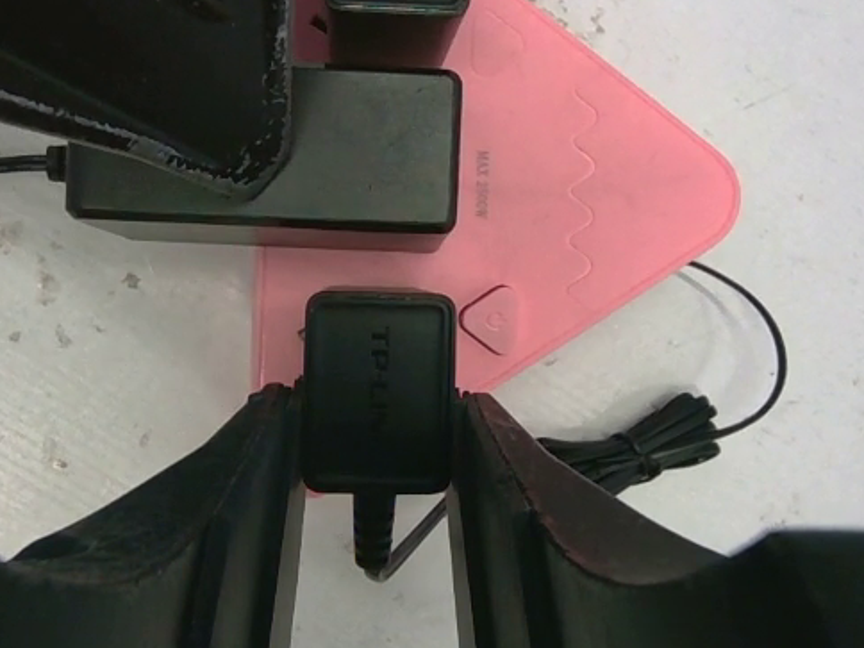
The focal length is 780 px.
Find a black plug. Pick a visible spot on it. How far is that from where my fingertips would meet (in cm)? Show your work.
Where the fingertips would meet: pixel (374, 402), depth ≈ 14.9 cm
Black plug: pixel (377, 375), depth ≈ 13.1 cm
Forward = object depth − fingertip depth = 13.1 − 14.9 = -1.8 cm
Right of the fingertips ≈ 0.1 cm
Down from the fingertips ≈ -0.7 cm
Distance = √(forward² + right² + down²) = √((-1.8)² + 0.1² + (-0.7)²) = 1.9 cm
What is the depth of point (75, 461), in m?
0.199
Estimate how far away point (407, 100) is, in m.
0.137
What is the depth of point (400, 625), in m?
0.221
